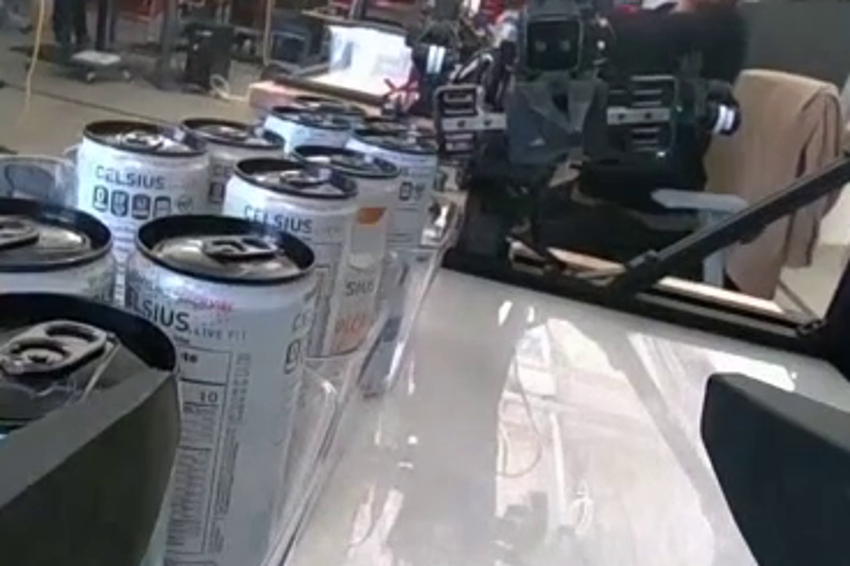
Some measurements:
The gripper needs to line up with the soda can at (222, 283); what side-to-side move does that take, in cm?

Probably 5.5 centimeters left.

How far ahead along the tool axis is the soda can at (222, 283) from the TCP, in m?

About 0.099 meters, forward only.

